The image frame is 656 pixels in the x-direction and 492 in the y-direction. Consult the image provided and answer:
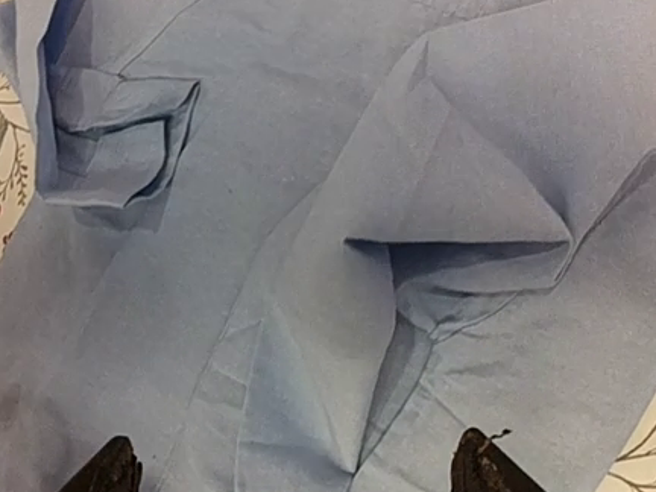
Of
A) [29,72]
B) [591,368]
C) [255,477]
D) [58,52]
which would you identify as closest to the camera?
[591,368]

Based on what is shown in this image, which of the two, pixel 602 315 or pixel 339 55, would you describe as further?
pixel 339 55

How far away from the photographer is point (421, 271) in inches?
8.79

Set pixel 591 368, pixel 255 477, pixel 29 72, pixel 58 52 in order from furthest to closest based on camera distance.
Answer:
1. pixel 58 52
2. pixel 29 72
3. pixel 255 477
4. pixel 591 368

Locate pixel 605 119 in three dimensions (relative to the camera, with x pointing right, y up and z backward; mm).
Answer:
(136, 58, -224)

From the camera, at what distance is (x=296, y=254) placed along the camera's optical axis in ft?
0.777

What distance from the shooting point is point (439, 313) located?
8.92 inches

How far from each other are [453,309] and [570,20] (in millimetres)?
157

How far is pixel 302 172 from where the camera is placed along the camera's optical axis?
0.256 metres

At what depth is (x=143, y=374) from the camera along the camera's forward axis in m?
0.253

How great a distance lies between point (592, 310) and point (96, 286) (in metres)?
0.255

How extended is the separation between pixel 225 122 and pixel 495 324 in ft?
0.569

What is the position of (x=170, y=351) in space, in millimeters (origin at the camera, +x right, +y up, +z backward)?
(-79, -55, -252)

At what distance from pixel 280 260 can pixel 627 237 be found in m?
0.166

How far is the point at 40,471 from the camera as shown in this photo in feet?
0.835

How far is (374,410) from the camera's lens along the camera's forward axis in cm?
21.6

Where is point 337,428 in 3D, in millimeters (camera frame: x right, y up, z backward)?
(5, -83, -225)

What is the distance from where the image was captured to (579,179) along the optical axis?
222 millimetres

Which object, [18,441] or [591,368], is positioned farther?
[18,441]

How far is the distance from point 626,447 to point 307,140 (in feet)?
0.701

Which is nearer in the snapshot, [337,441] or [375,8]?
[337,441]

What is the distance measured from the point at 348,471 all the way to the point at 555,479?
9.2 centimetres

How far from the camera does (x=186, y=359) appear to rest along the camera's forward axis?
249 mm
